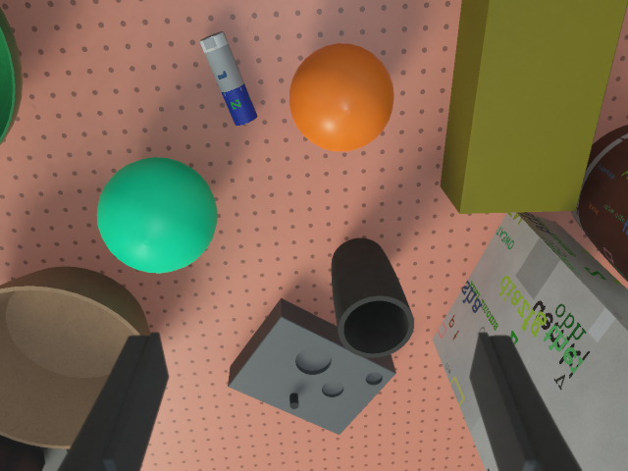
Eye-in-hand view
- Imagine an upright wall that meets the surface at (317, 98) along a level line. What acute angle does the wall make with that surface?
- roughly 55 deg
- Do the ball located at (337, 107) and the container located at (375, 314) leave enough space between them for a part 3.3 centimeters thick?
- yes
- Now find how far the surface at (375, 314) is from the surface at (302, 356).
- roughly 7.1 centimeters
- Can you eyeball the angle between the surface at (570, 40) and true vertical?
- roughly 90 deg
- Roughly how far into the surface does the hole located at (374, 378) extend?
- roughly 0.4 centimeters
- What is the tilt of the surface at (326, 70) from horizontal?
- roughly 49 deg
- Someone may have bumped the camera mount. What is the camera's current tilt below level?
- roughly 62 deg
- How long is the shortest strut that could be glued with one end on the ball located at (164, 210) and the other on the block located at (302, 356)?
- roughly 7.5 centimeters
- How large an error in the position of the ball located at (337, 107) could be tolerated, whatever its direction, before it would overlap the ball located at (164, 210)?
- roughly 6.2 centimeters
